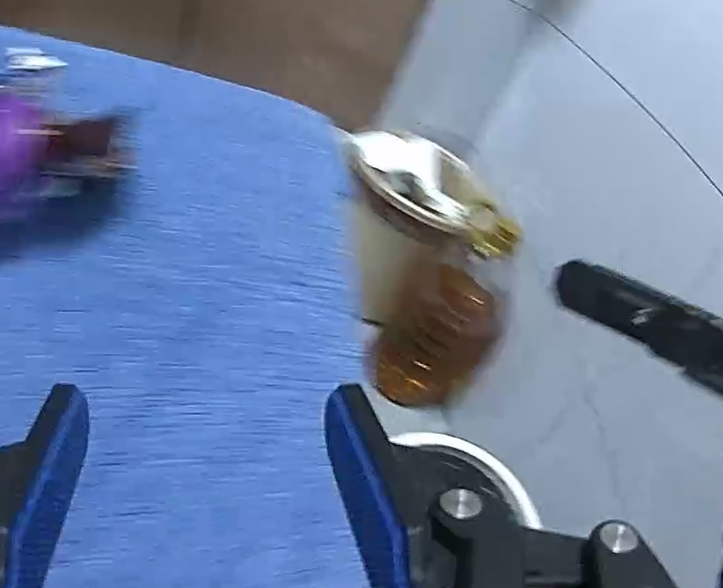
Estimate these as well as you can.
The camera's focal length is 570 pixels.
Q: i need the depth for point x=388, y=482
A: 9.0 cm.
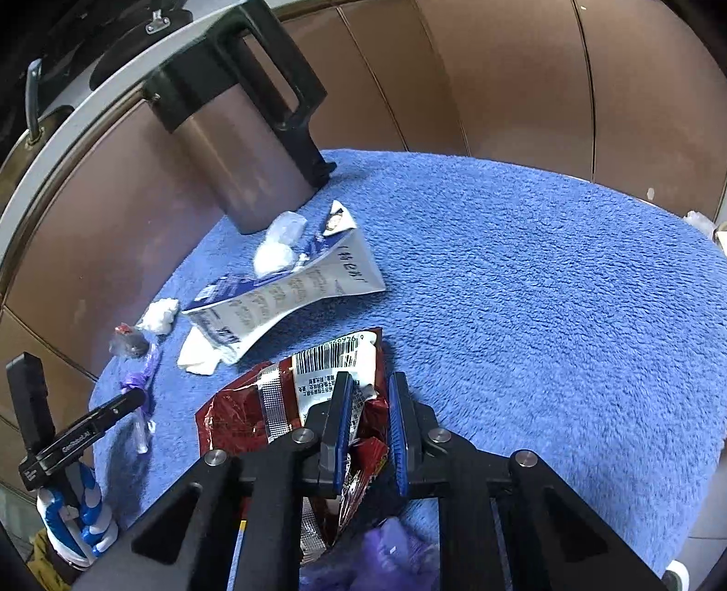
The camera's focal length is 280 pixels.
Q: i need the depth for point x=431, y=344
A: 14.1 cm.
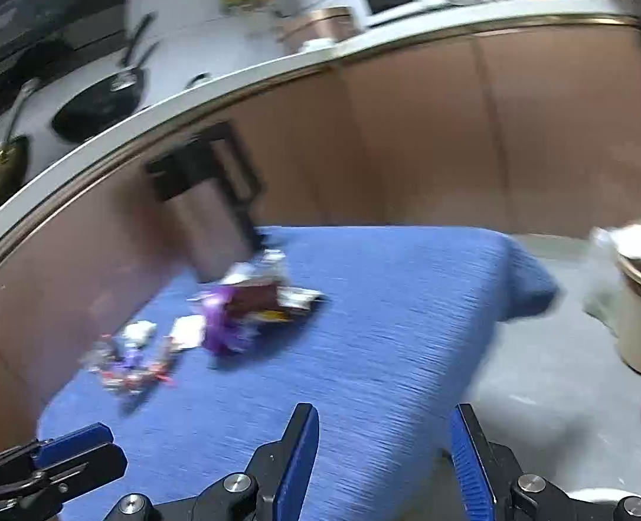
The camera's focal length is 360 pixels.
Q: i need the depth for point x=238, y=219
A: 60.7 cm.
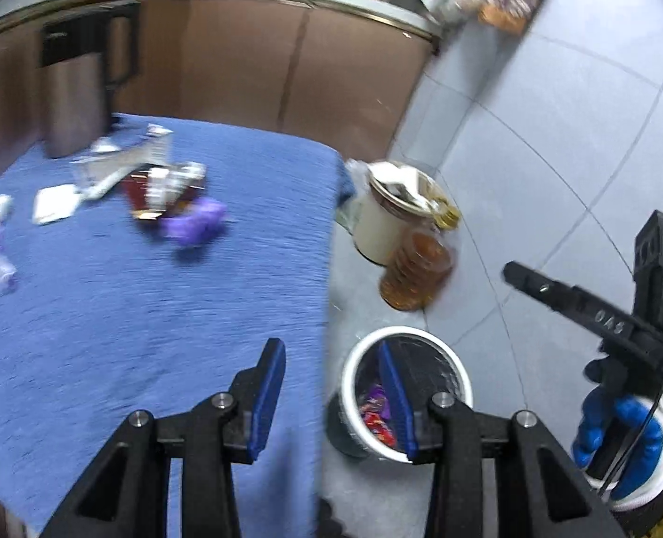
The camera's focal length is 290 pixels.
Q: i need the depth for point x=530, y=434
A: 5.5 cm.
